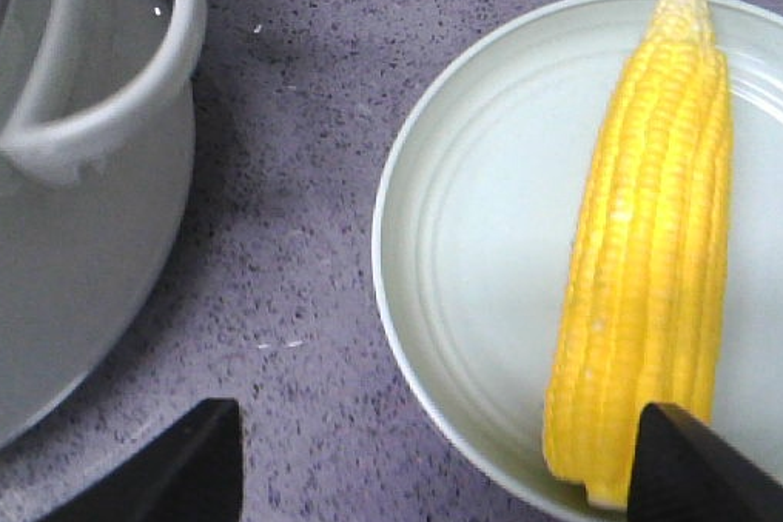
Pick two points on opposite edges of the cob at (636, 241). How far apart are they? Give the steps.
Actual size ≈ 4.5 cm
Edges: (577, 231), (724, 258)
Size in the image = √((724 - 577)² + (258 - 231)²) = 149 px
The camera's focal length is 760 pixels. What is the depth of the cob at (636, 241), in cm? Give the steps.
Depth = focal length · actual size / size in the image = 760 · 4.5 / 149 = 23.0 cm
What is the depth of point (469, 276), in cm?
27.3
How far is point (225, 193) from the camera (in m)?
0.291
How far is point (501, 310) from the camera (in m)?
0.269
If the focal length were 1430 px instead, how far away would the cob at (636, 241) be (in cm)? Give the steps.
Depth = focal length · actual size / size in the image = 1430 · 4.5 / 149 = 43.2 cm
